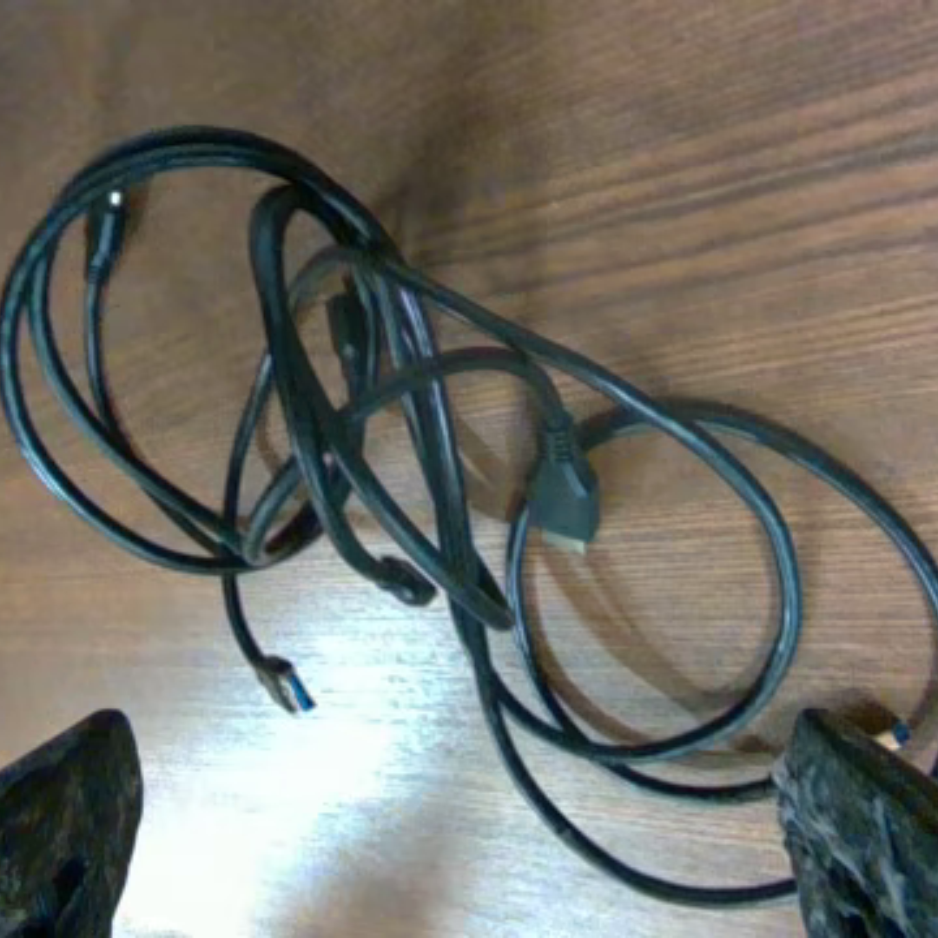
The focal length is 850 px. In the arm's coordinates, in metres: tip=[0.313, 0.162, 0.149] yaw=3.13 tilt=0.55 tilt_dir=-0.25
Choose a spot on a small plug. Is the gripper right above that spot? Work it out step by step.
Small plug: pixel (564, 506)
Spot straight below the gripper: (766, 447)
Error right in the image: about -0.056 m
Error up in the image: about -0.027 m
Image right, in the arm's axes = (cos(yaw), sin(yaw)) = (cos(3.13), sin(3.13)) = (-1.000, 0.012)
Image up, in the arm's axes = (-sin(yaw), cos(yaw)) = (-0.012, -1.000)
Move = error right * image right + error up * image up = -0.056 * (-1.000, 0.012) + (-0.027) * (-0.012, -1.000) = (0.056, 0.026) m
Target = tip + move = (0.313, 0.162) + (0.056, 0.026) = (0.369, 0.188) m
Length of the move = sqrt(0.056^2 + 0.026^2) = 0.062 m
Lined up (within 0.02 m)? 0.062 >= 0.02, so no
